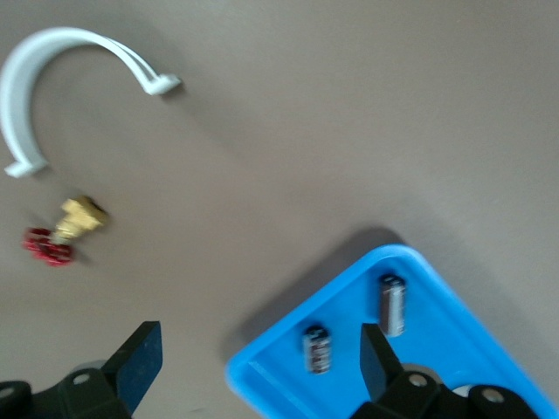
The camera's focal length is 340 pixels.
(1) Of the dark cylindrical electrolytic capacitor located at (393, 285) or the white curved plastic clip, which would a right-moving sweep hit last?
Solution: the dark cylindrical electrolytic capacitor
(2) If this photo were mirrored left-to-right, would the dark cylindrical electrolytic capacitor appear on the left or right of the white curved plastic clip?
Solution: left
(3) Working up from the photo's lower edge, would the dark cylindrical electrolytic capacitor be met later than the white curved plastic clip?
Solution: no
